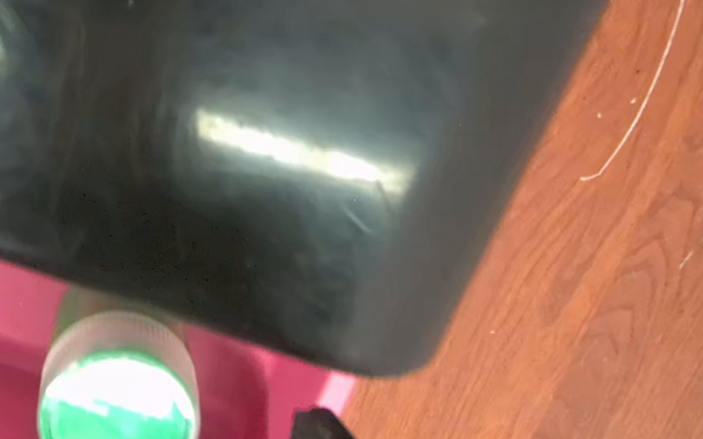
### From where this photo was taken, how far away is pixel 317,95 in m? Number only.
0.091

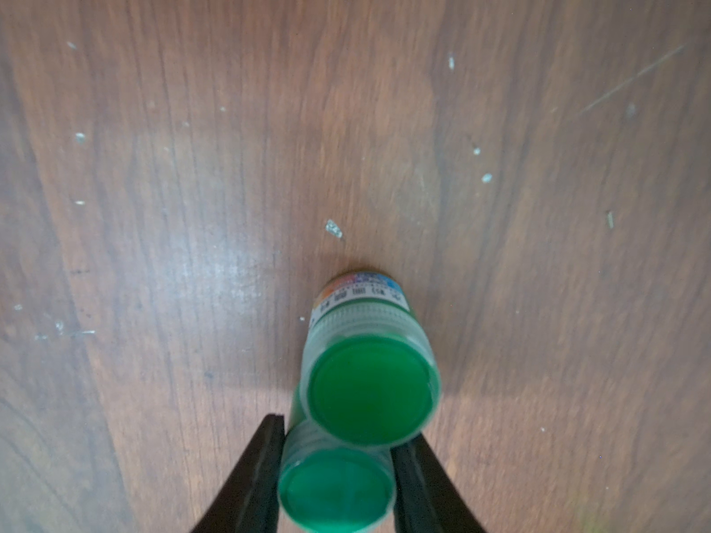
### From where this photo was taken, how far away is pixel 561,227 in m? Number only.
0.096

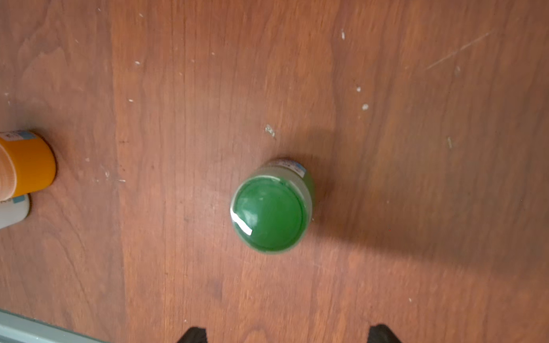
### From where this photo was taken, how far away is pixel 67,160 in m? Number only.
0.168

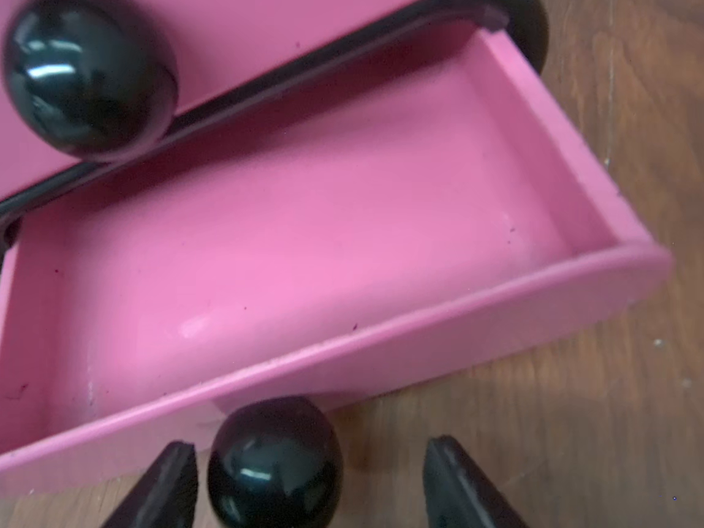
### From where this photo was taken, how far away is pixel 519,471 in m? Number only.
0.110

